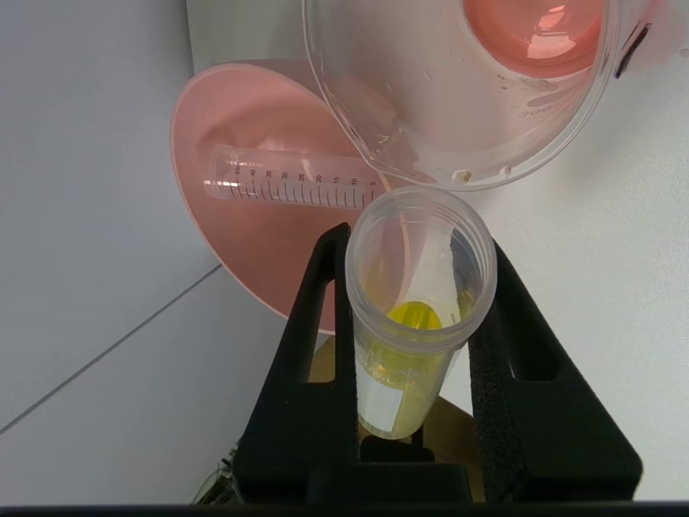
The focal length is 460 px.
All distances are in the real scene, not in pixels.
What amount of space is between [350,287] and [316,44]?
0.243ft

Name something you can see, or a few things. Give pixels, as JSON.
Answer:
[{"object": "yellow tube", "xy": [415, 308]}, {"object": "beaker", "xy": [472, 87]}]

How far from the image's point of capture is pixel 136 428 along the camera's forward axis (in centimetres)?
46.3

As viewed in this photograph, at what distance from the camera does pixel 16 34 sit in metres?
0.225

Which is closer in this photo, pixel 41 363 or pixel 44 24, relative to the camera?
pixel 44 24

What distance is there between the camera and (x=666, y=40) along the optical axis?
0.165 metres

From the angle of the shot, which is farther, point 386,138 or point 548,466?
point 386,138

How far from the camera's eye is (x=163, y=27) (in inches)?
11.33

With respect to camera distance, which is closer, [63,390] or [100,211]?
[100,211]

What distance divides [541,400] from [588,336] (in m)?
0.217

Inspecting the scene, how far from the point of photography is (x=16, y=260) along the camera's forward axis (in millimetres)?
280

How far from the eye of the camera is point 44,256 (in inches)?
11.62

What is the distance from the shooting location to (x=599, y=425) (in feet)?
0.221

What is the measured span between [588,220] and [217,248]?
0.685 feet

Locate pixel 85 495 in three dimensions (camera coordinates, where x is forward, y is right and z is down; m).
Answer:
(0.441, -0.240, 0.220)

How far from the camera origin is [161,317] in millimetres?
421

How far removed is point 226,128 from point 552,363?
0.758 feet

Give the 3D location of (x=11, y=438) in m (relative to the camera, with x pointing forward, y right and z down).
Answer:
(0.338, -0.235, 0.127)
